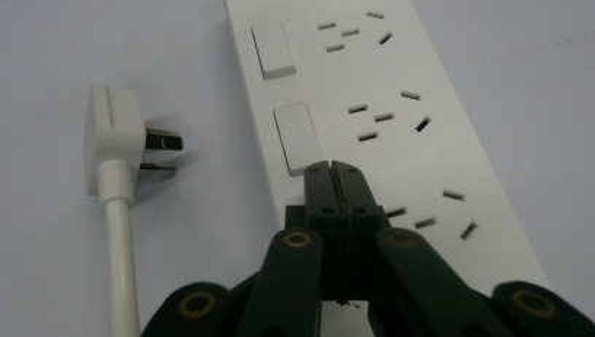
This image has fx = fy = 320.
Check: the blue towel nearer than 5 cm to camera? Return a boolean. The camera can't see the blue towel from here.
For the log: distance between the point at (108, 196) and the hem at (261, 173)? No hem in view, so I can't say.
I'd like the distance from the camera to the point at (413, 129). 12.6 cm
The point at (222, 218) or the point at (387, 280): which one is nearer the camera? the point at (387, 280)
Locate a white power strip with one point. (439, 152)
